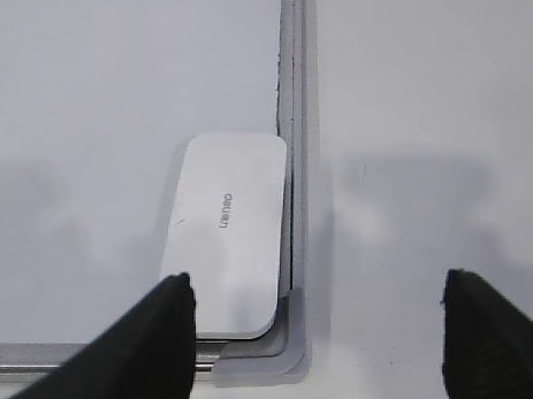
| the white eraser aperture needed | 6.0 cm |
